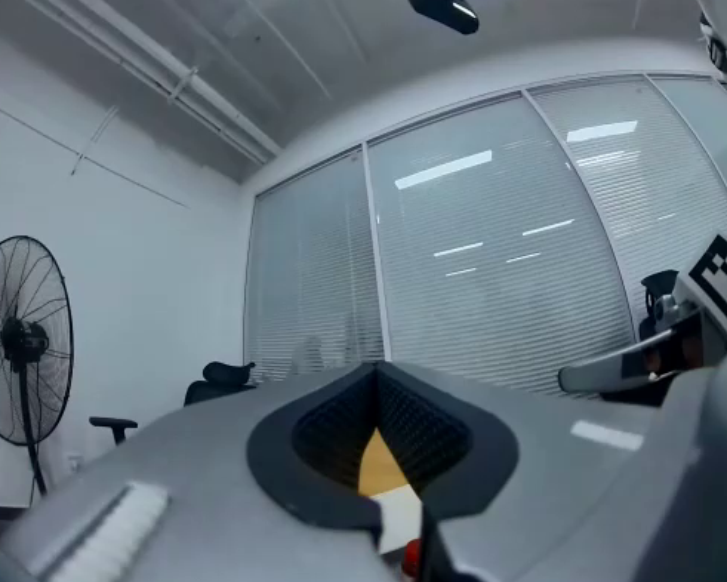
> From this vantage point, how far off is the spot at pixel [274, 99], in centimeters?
171.8
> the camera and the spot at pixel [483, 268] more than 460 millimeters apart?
Yes.
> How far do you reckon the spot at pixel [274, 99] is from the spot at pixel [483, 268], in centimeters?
248.4
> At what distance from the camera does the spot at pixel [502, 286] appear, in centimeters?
86.6
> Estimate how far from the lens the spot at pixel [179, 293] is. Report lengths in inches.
52.2
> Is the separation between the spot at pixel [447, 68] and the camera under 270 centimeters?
Yes.
